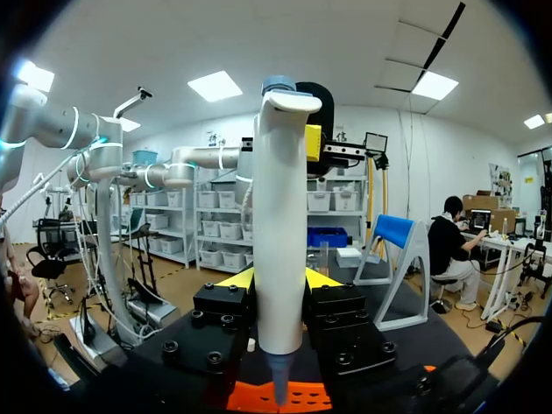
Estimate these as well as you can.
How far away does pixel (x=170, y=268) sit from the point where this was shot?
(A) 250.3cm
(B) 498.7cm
A
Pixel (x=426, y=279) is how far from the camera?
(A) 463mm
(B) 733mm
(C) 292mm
C
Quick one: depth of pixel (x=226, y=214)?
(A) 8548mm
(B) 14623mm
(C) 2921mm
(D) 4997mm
C
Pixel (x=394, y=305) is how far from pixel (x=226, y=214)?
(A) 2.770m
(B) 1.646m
A
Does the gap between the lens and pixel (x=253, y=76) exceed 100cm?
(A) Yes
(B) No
A
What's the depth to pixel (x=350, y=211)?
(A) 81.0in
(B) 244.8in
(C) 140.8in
A
